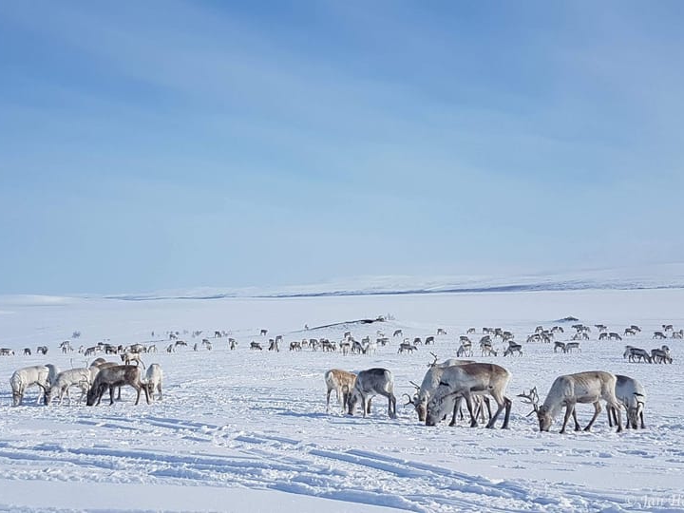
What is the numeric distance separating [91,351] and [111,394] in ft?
92.7

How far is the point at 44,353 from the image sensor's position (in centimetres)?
4819

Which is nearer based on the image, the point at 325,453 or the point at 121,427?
the point at 325,453

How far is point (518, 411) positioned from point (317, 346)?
3274 centimetres

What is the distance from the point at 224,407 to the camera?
18.9 m

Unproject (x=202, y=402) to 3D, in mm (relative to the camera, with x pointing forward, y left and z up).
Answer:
(20172, 3624, -3799)

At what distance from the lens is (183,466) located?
10772 mm

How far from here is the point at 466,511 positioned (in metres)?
8.39

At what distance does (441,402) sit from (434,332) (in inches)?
1766

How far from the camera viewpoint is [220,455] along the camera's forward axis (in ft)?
38.3

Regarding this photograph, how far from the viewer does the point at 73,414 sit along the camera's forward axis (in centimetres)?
1756

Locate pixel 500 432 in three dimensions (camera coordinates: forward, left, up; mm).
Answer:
(15100, -3025, -3380)

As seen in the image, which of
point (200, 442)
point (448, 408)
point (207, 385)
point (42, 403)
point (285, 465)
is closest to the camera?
point (285, 465)

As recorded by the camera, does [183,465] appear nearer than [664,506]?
No

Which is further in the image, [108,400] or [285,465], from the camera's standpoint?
[108,400]

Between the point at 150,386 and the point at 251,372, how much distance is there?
30.2 feet

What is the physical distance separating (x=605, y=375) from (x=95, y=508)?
11.4 m

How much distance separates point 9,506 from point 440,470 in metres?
5.40

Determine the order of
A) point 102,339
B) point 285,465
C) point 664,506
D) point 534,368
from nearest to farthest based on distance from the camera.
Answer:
point 664,506 < point 285,465 < point 534,368 < point 102,339

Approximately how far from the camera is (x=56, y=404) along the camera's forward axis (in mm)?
20620

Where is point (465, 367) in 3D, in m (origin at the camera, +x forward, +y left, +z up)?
(16.82, -2.65, -2.37)

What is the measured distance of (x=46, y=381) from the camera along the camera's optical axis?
21900 millimetres

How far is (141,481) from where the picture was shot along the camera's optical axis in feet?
32.4
